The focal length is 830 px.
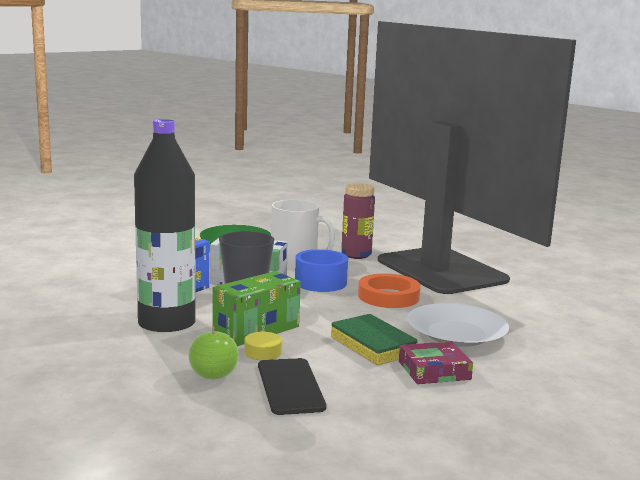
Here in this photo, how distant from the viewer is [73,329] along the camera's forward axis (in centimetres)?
123.9

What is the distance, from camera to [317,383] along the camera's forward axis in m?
1.087

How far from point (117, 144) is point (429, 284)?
4.918ft

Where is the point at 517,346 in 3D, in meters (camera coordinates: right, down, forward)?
(0.297, 0.160, 1.243)

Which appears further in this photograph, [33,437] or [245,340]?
[245,340]

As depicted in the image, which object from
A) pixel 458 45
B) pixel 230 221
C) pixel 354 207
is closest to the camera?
pixel 458 45

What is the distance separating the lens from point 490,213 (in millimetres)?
1424

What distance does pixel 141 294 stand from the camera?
123.9cm

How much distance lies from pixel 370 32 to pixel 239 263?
379.0 cm

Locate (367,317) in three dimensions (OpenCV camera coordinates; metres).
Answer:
(0.073, 0.118, 1.265)

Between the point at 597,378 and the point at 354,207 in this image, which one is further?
the point at 354,207

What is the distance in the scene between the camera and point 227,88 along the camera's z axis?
4183 millimetres

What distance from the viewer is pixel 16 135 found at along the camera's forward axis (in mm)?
2726

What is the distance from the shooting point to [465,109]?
57.10 inches

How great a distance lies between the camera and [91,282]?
1434mm

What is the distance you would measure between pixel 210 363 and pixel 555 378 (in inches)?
18.65

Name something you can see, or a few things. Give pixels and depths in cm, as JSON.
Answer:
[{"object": "bottle", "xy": [165, 234], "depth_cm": 119.8}, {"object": "jar", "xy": [358, 221], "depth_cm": 158.8}]

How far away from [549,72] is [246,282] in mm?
564
